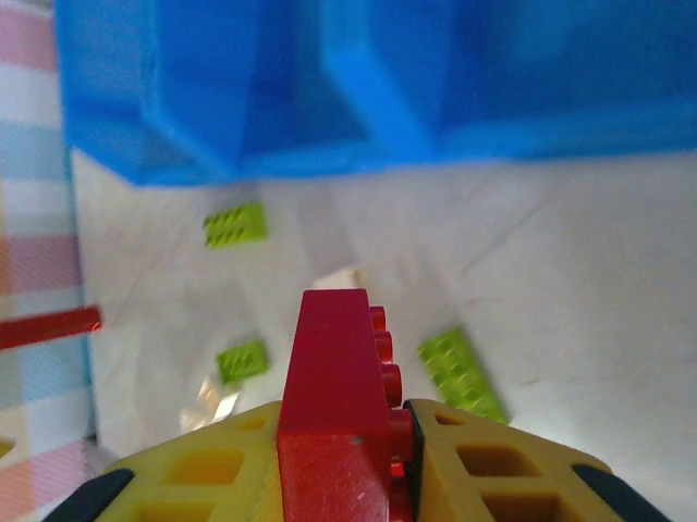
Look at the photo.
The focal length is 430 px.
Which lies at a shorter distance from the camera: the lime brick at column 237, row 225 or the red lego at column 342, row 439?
red lego
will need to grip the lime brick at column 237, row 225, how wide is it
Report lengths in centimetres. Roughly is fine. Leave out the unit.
3
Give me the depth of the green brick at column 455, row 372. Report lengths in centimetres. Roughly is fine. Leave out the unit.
26
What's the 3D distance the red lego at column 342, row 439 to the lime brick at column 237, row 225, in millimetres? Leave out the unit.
315
